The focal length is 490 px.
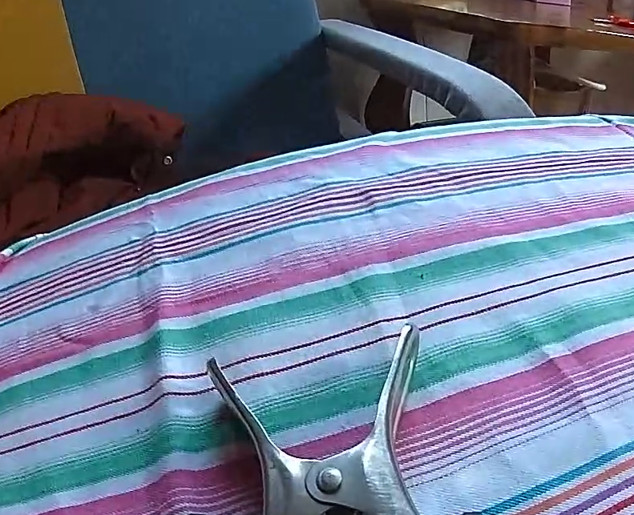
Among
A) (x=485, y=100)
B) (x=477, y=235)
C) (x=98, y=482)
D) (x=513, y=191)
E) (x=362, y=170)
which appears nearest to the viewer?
(x=98, y=482)

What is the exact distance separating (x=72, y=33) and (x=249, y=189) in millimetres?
584

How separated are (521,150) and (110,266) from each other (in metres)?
0.238

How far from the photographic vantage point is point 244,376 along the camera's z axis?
0.515ft

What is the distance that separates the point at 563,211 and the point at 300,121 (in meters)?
0.606

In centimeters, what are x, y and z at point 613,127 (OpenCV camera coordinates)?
(21.6, -11.3, 31.7)

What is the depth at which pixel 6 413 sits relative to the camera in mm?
157

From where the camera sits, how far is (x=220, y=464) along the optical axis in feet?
0.426

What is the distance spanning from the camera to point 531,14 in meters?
0.691

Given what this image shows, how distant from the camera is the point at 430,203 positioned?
0.761 ft

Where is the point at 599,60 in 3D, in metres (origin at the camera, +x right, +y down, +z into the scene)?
(0.539, -0.434, 0.817)

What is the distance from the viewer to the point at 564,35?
1.933ft

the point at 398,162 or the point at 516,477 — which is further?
the point at 398,162

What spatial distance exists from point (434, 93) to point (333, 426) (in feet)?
1.344

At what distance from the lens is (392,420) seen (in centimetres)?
12.0

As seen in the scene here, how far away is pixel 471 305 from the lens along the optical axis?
0.172 metres

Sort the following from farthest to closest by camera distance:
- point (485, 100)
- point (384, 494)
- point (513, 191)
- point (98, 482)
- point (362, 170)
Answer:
point (485, 100)
point (362, 170)
point (513, 191)
point (98, 482)
point (384, 494)

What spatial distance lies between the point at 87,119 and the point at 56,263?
0.380 metres

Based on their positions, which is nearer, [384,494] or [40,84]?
[384,494]

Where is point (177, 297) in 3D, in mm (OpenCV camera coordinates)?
(-57, 15, 196)

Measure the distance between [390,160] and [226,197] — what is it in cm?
9.2

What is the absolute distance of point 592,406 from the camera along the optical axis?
0.426 ft

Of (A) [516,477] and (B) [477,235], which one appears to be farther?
(B) [477,235]
